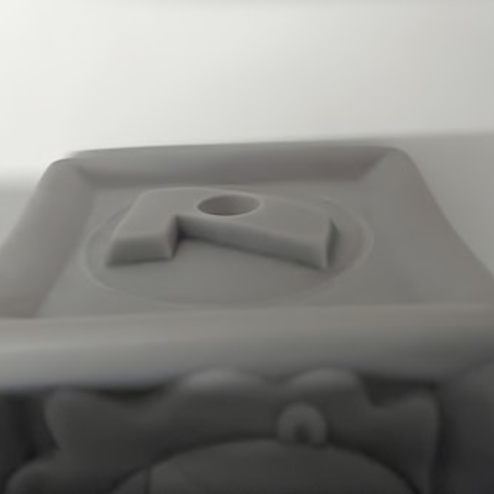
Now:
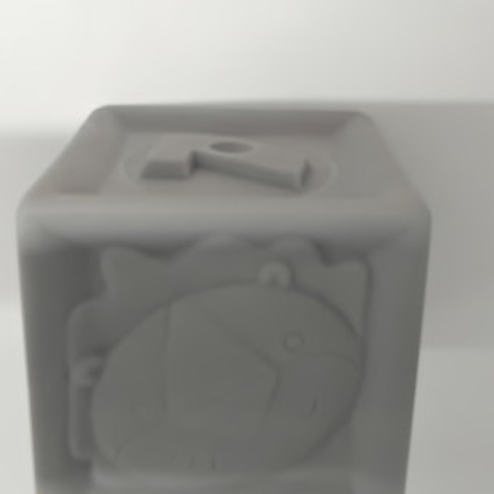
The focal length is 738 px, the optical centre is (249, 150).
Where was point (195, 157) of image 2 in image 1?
[179, 225]
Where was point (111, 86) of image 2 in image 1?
[77, 126]
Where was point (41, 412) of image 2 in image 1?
out of view
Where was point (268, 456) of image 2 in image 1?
out of view
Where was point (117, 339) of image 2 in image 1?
out of view
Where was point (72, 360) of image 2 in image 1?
out of view
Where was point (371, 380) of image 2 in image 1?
out of view
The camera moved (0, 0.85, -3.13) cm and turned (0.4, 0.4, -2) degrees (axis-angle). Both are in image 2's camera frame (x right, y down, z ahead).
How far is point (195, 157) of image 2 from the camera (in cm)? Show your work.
In image 1: (179, 225)
Lens distortion: small
With the camera's turn undone = (179, 225) rotated by (-0.4, -0.4, 2) degrees = (171, 228)
Shift in y = 228 - 157 = 71 px
Pixels from centre = 228 - 150 = 78 px
Depth = (focal length * move down - pixels from centre * move ahead) / shift = (738 * 0.85 - 78 * (-3.13)) / 71 = (627.3 - (-244.14)) / 71 = 871.44 / 71 = 12.3 cm
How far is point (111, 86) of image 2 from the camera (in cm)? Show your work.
In image 1: (77, 126)
Lens distortion: small
With the camera's turn undone = (77, 126) rotated by (-0.4, -0.4, 2) degrees = (72, 125)
Shift in x = 72 - 111 = -39 px
Pixels from centre = 72 - 249 = -177 px
Depth = (focal length * move right - pixels from centre * move ahead) / shift = (738 * 0 - (-177) * (-3.13)) / (-39) = (0 - 554.01) / (-39) = -554.01 / (-39) = 14.2 cm
